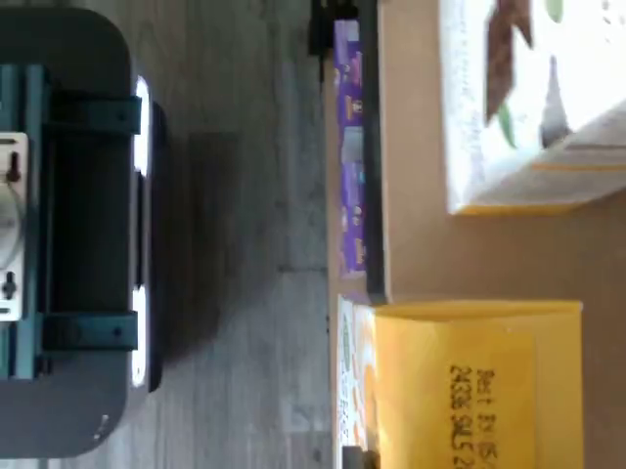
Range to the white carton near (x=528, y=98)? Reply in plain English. The distance between the lens and the white carton near (x=528, y=98) is 168 mm.
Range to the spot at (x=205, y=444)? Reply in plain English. The distance between the lens and the spot at (x=205, y=444) is 958 mm.
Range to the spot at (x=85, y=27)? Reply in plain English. The distance between the lens and the spot at (x=85, y=27) is 678 mm.
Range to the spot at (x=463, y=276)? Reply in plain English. The distance between the lens and the spot at (x=463, y=276) is 269 mm.
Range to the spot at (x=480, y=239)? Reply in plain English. The distance between the lens and the spot at (x=480, y=239) is 271 mm.
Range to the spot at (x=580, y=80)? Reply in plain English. The distance between the lens and the spot at (x=580, y=80) is 138 mm.
